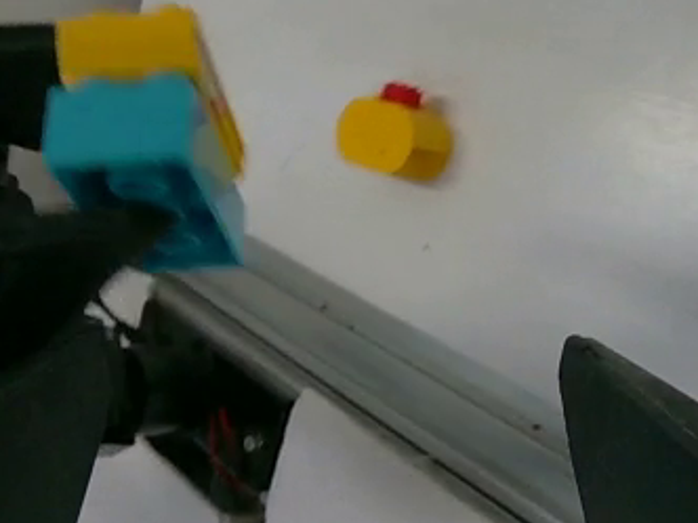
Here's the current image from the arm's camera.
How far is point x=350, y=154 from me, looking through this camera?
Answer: About 18.4 inches.
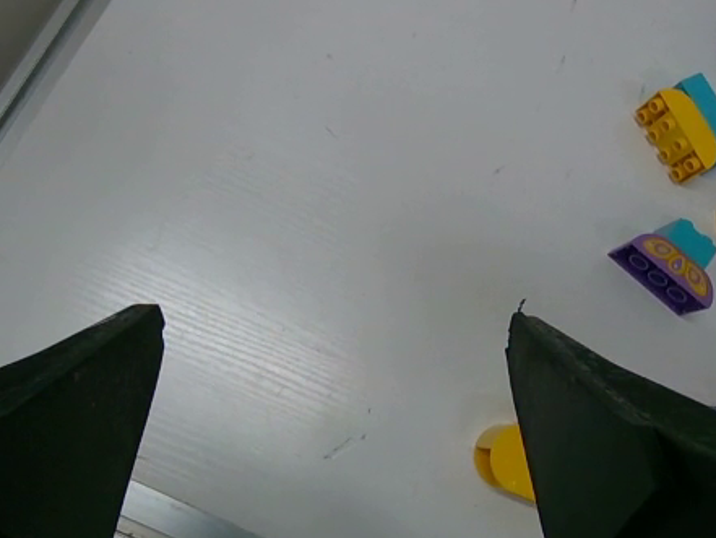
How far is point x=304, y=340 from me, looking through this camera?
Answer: About 15.4 inches.
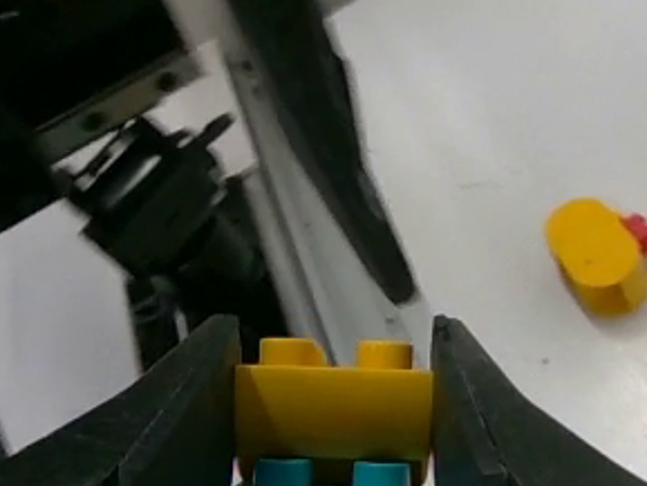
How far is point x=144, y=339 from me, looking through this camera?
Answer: About 24.5 inches.
